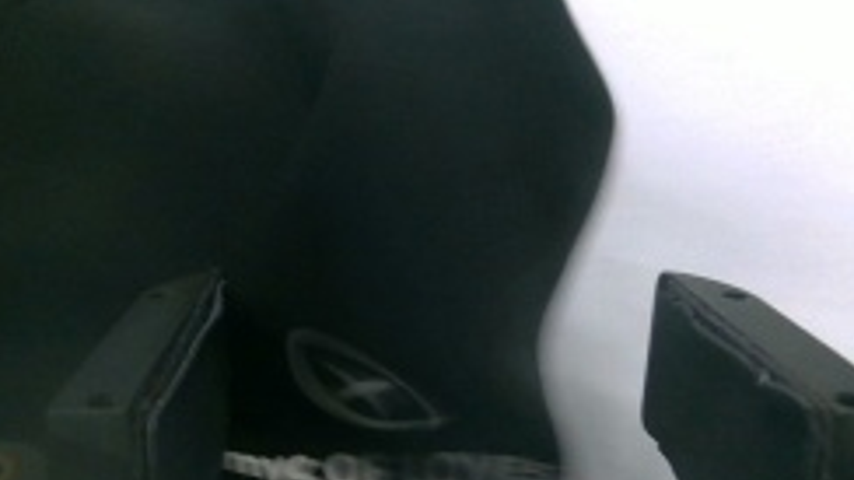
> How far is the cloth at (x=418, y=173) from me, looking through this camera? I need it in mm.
139 millimeters.
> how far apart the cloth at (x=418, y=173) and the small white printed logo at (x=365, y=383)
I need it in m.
0.040 meters.
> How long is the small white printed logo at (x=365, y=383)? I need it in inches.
1.0 inches.
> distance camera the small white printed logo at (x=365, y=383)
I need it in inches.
5.0 inches.
